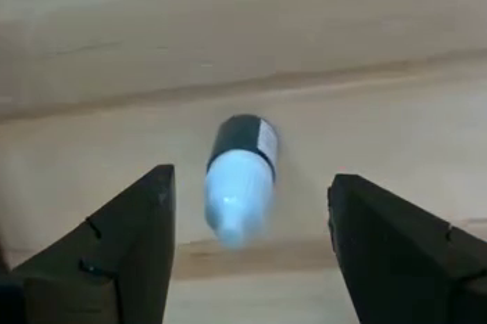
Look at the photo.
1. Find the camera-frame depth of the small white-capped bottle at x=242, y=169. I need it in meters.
Close to 0.113 m.
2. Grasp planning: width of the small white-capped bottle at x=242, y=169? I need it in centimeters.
1.8 cm wide.
